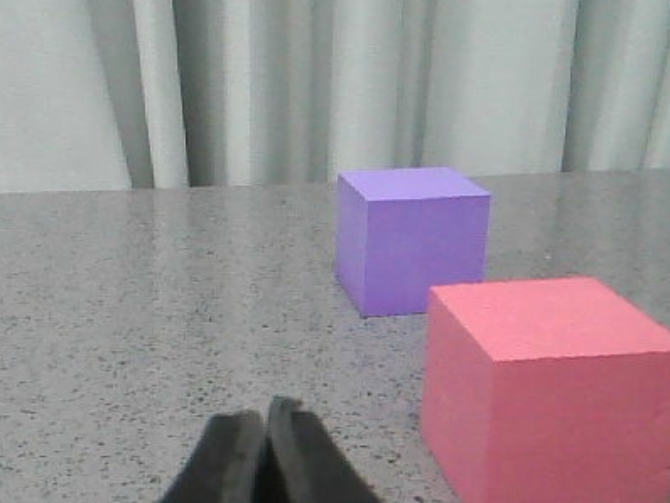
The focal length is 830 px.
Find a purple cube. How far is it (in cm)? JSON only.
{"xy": [410, 237], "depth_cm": 39.5}
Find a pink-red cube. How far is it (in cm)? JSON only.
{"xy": [554, 400], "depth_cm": 23.8}
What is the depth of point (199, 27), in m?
0.635
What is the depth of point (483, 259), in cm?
40.4
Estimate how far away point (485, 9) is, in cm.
64.6
